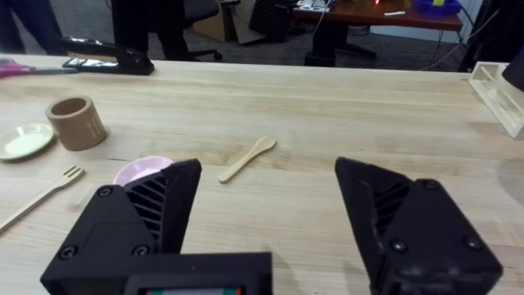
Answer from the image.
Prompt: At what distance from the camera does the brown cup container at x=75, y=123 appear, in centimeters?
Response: Looks like 40.4 centimeters.

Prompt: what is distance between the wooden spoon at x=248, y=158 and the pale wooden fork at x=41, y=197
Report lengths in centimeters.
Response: Estimated: 25.5 centimeters.

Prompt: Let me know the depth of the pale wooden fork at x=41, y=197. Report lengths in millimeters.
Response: 359 millimeters.

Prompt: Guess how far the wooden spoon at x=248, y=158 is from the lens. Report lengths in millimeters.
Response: Its depth is about 410 millimeters.

